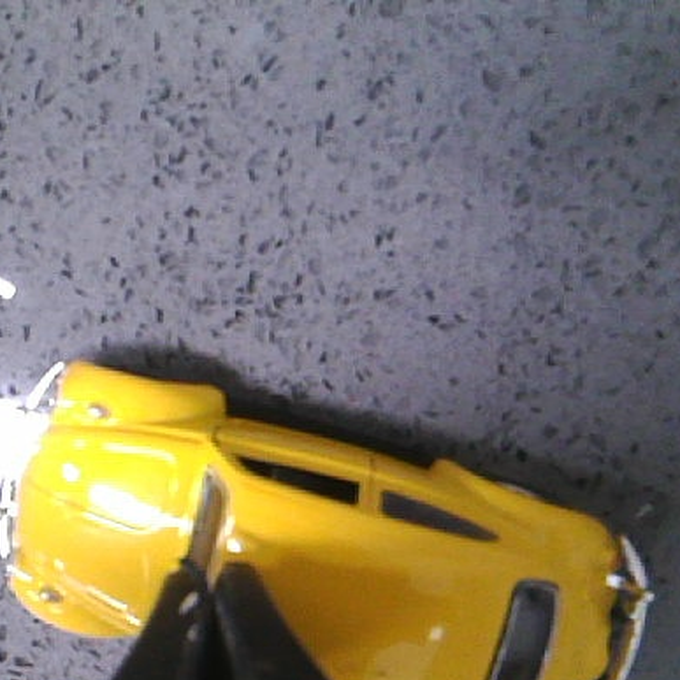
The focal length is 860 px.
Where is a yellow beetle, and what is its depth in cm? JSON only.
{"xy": [471, 610], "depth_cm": 13.0}
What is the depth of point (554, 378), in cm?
15.8
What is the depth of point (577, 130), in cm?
15.4
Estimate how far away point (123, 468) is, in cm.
13.7
